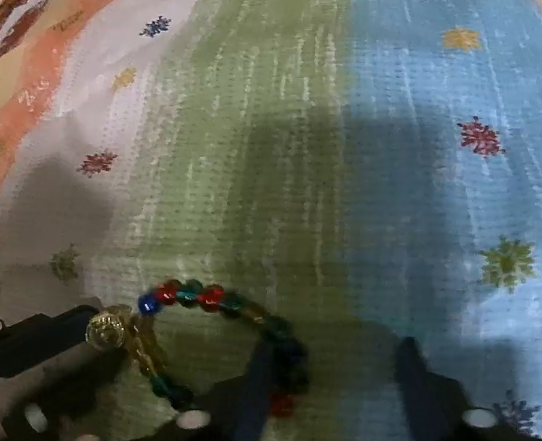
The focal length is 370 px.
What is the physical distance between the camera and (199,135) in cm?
17.1

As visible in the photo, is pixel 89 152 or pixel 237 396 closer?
pixel 237 396

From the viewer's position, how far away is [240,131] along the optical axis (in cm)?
16.6

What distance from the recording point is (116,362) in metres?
0.131

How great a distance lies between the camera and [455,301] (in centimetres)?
10.8

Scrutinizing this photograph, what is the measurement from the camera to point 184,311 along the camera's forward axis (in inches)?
5.31

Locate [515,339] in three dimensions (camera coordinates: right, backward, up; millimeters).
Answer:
(79, -97, -38)

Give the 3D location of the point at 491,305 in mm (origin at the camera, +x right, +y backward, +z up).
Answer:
(72, -104, -27)

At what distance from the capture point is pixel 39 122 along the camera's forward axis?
0.227 m

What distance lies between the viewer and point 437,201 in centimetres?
12.6

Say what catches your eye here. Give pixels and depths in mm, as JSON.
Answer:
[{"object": "ornament", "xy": [107, 332], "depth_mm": 138}, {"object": "striped cloth", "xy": [458, 53], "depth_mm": 154}]

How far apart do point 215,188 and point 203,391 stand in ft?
0.267

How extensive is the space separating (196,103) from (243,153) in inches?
1.83

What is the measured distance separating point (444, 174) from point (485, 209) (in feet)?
0.069

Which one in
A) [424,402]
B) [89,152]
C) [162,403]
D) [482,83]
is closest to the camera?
[424,402]

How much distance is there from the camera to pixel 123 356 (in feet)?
0.439

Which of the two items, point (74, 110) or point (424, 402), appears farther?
point (74, 110)

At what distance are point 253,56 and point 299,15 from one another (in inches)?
1.69
